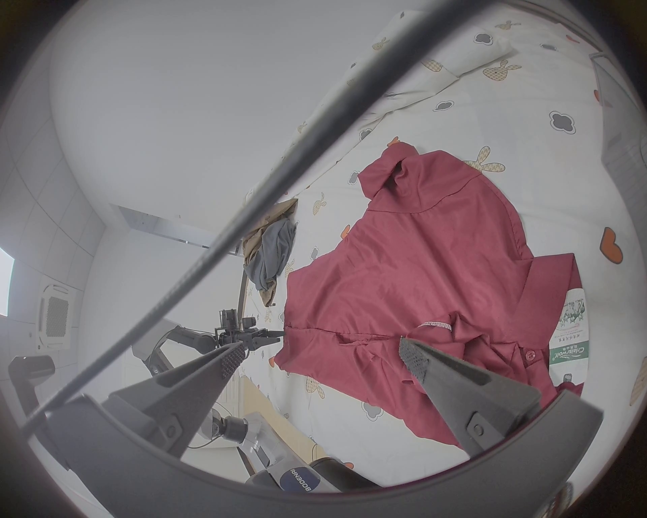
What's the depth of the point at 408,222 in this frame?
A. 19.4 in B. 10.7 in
B.
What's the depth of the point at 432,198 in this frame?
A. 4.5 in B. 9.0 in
B.
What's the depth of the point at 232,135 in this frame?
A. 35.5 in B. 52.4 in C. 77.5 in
A.
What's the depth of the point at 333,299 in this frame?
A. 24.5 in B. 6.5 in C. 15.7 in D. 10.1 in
C.
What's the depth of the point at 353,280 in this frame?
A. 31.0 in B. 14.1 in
B.
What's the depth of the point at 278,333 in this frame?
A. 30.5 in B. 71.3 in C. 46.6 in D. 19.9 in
D.
